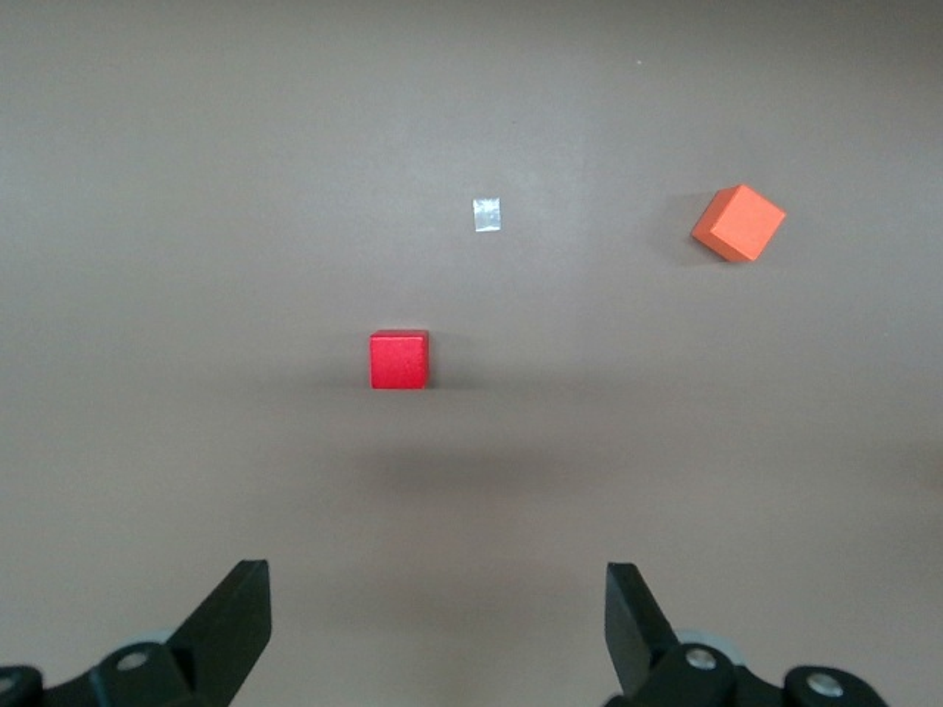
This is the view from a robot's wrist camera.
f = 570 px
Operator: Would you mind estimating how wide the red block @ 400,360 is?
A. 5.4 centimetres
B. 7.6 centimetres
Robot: A.
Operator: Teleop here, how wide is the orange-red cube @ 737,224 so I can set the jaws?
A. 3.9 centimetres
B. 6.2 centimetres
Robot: B.
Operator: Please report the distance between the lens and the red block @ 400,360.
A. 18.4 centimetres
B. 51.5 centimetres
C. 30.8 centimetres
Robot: B.
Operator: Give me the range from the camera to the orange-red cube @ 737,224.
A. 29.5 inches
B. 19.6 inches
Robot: B.
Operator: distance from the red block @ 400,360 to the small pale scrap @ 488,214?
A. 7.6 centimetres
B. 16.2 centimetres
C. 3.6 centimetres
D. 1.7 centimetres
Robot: B.
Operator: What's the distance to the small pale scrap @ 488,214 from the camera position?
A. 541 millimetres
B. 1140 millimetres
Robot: A.
